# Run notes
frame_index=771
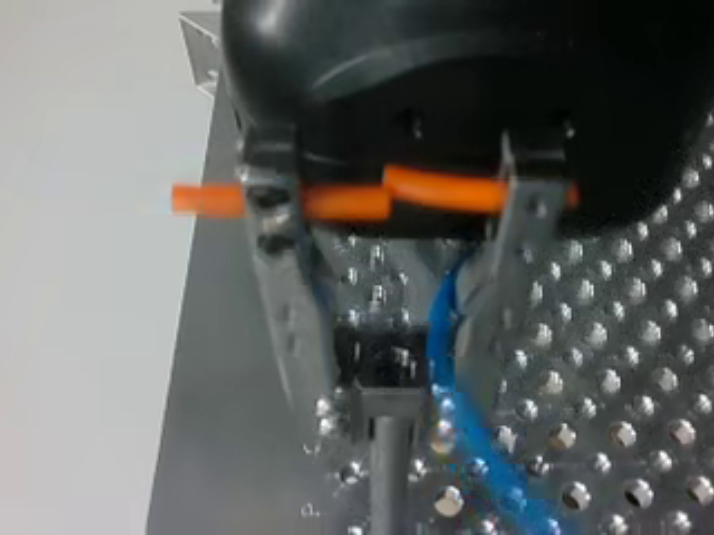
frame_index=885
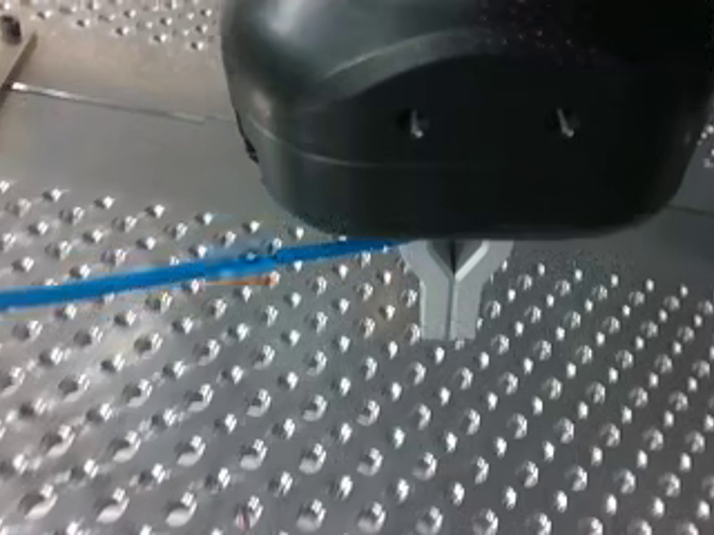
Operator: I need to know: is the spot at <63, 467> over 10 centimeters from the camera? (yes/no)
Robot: yes
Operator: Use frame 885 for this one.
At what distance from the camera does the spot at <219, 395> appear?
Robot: 24.1 centimeters
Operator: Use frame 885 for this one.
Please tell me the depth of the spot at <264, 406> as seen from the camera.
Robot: 24.1 centimeters
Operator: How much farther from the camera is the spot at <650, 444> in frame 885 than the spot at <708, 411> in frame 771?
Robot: 4.1 centimeters
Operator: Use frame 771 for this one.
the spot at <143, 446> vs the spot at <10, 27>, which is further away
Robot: the spot at <10, 27>
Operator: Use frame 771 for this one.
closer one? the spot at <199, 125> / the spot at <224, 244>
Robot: the spot at <224, 244>
